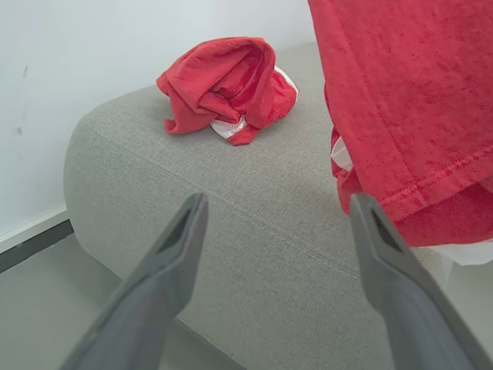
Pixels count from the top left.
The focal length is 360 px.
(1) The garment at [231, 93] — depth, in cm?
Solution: about 44.6 centimetres
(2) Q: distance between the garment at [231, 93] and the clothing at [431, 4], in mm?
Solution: about 271 millimetres
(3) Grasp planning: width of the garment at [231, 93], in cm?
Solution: about 16.9 centimetres
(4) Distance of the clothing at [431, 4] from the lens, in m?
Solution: about 0.226 metres
